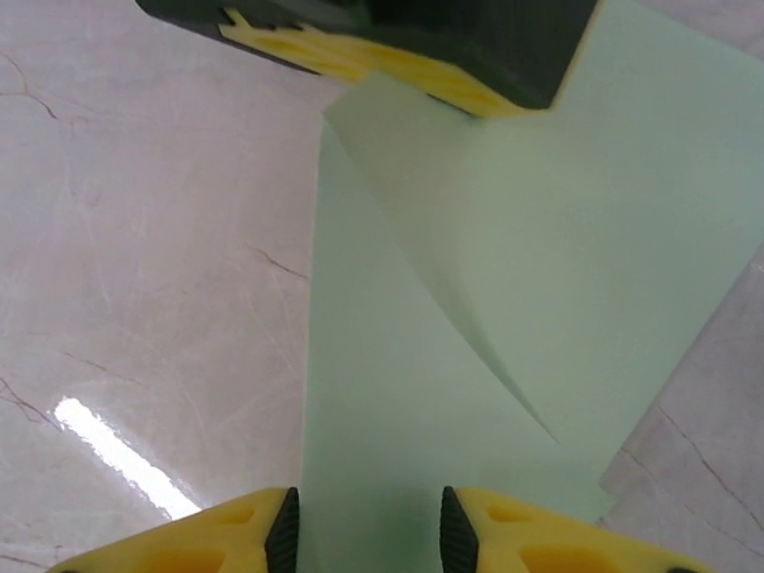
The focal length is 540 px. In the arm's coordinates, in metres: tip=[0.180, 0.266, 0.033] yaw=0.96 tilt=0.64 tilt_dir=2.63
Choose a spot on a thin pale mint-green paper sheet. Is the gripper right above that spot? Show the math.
Thin pale mint-green paper sheet: pixel (519, 270)
Spot straight below the gripper: (379, 492)
Error right in the picture ≈ 0.032 m
Error up in the picture ≈ 0.048 m
Picture right, in the arm's axes = (cos(yaw), sin(yaw)) = (cos(0.96), sin(0.96)) = (0.574, 0.819)
Picture up, in the arm's axes = (-sin(yaw), cos(yaw)) = (-0.819, 0.574)
Move = error right × picture right + error up × picture up = 0.032 × (0.574, 0.819) + 0.048 × (-0.819, 0.574) = (-0.021, 0.054) m
Goal = tip + move = (0.180, 0.266) + (-0.021, 0.054) = (0.159, 0.320) m
Length of the move = √((-0.021)² + 0.054²) = 0.058 m
Lined up (within 0.02 m)? 0.058 ≥ 0.02, so no
